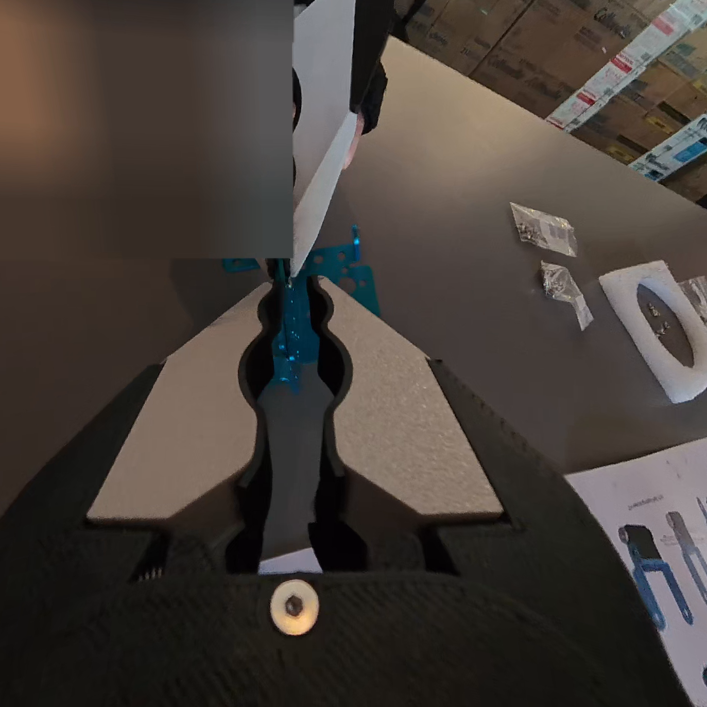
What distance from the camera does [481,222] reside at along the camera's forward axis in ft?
1.096

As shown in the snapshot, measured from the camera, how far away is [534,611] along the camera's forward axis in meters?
0.059

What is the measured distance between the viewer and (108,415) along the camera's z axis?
0.255 feet

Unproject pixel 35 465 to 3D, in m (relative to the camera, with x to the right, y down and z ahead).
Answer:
(-0.109, 0.038, 0.132)

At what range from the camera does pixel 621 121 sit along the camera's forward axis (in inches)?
119.45

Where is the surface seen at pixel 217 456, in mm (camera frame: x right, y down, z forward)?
(-25, 18, 73)

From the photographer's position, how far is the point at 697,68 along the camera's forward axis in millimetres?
2722

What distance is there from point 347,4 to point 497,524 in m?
0.168

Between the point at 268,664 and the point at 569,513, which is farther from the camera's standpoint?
the point at 569,513

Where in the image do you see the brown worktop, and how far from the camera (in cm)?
(476, 199), 34.4 cm

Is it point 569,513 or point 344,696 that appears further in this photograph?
point 569,513

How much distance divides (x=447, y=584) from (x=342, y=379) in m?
0.049

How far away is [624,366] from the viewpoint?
1.193 feet

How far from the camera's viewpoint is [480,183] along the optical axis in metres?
0.357

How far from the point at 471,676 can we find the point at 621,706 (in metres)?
0.015

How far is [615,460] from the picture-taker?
1.008ft

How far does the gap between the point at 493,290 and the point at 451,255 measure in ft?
0.130
